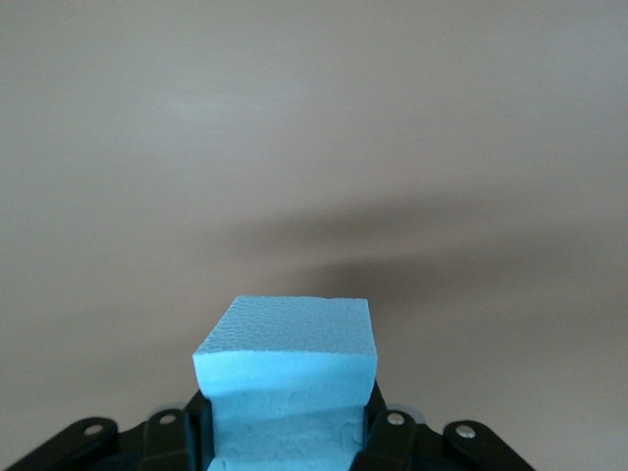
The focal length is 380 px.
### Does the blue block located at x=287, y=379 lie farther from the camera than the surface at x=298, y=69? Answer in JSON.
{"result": false}

